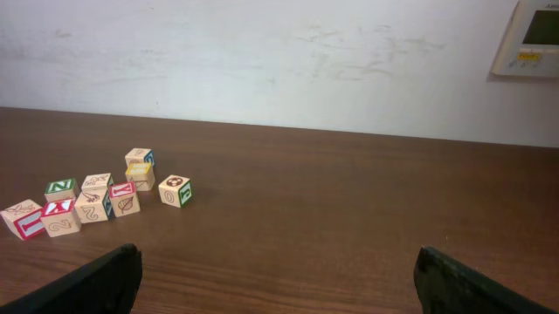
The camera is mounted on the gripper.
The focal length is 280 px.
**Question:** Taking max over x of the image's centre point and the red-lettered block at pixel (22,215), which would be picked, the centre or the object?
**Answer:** the centre

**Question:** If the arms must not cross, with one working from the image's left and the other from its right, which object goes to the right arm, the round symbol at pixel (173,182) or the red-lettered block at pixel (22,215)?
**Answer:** the round symbol

